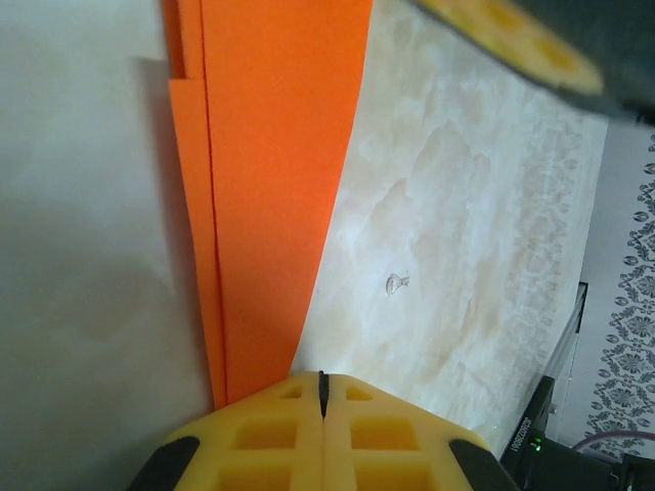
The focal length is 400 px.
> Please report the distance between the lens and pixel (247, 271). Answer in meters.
Roughly 0.072 meters.
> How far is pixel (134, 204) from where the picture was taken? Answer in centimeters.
Roughly 5.7 centimeters.
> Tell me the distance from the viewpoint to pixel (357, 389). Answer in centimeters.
Roughly 8.2 centimeters.
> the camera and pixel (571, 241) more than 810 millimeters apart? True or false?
False.
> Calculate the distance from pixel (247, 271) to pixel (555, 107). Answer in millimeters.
Roughly 235 millimeters.
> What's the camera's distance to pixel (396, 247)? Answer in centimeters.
Roughly 11.8 centimeters.
